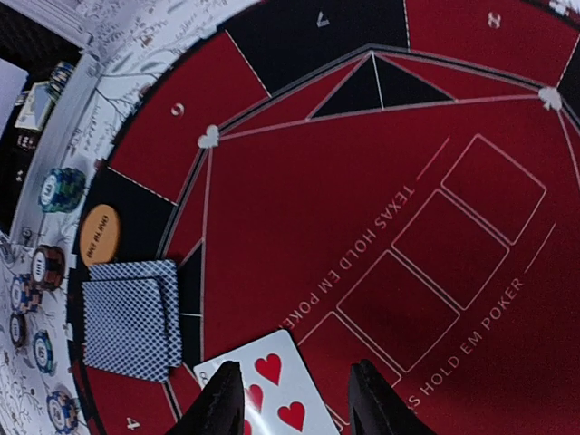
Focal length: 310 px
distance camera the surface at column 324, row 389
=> The surface at column 324, row 389 sits about 5.0 inches away.
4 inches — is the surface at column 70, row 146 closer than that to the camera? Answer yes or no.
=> no
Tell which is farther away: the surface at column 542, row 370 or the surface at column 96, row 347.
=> Looks like the surface at column 96, row 347.
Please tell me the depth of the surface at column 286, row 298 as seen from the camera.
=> 5.6 inches from the camera.
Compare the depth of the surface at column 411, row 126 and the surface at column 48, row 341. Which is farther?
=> It's the surface at column 48, row 341.
